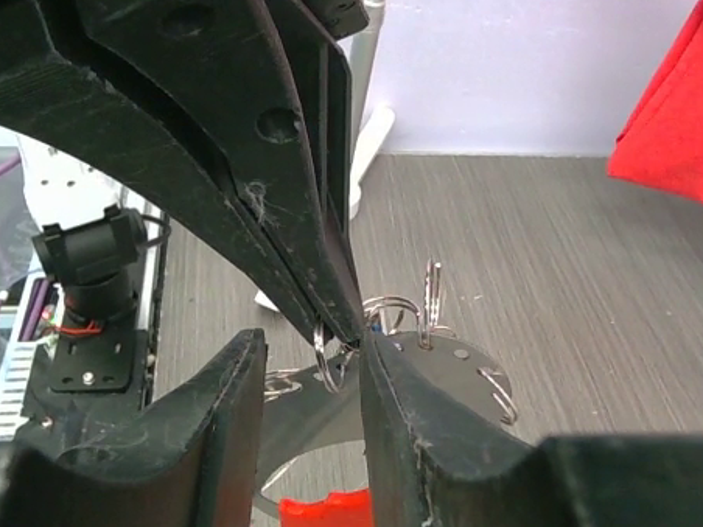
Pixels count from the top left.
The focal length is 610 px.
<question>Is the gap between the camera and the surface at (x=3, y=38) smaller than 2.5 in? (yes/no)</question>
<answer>No.</answer>
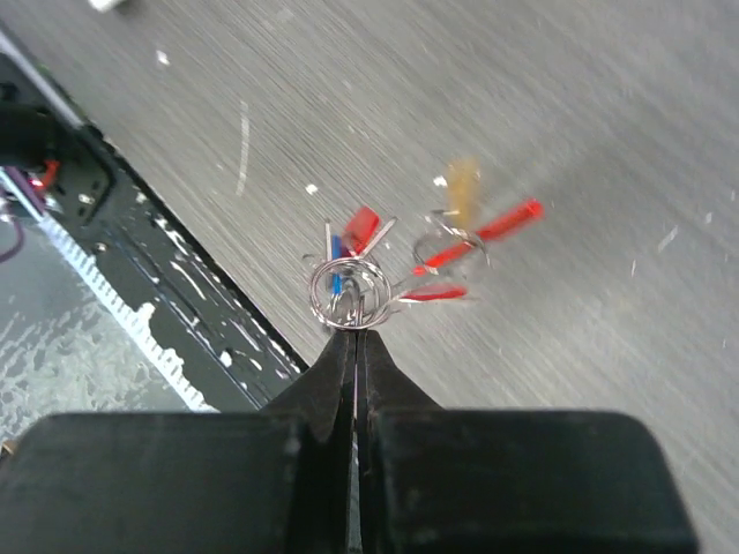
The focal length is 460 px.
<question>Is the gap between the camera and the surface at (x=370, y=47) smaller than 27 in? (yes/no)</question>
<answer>Yes.</answer>
